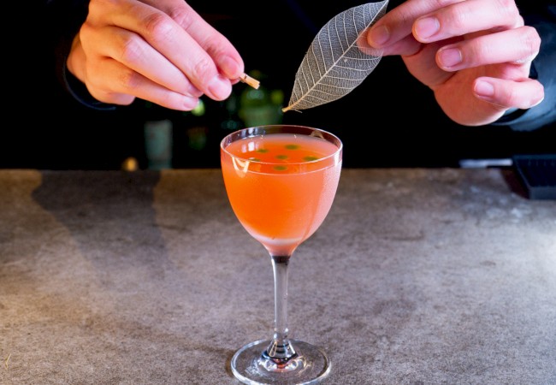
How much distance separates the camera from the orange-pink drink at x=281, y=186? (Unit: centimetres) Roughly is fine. Around 52 centimetres.
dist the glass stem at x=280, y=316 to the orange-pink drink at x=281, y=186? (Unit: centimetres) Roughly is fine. About 8 centimetres.
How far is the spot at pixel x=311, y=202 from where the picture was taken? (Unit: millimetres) Estimated at 533 millimetres.
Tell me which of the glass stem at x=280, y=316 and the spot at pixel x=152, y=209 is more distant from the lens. The farther one is the spot at pixel x=152, y=209.
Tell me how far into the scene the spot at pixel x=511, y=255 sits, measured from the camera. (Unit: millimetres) I'd say 669 millimetres.
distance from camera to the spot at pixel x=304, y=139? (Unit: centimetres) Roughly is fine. Estimated at 57 centimetres.
